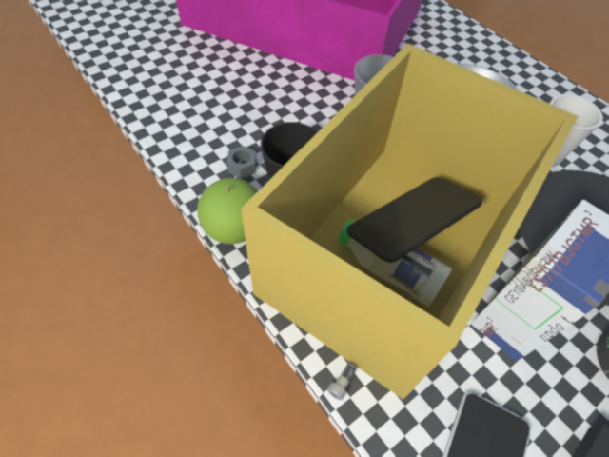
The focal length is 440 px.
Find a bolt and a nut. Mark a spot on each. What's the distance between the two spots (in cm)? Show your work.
Bolt: pixel (342, 383), depth ≈ 44.7 cm
Nut: pixel (242, 156), depth ≈ 62.2 cm
Gap across the image ≈ 28.9 cm
Depth gap = 62.2 - 44.7 = 17.5 cm
Distance = sqrt(gap across the image^2 + depth gap^2) = sqrt(28.9^2 + 17.5^2) = 33.8 cm
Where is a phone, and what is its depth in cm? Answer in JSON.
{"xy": [413, 218], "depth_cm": 50.5}
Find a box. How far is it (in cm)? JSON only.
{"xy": [552, 285], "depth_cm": 37.8}
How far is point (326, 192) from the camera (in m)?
0.517
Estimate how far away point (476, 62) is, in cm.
77.7
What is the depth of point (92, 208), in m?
1.360
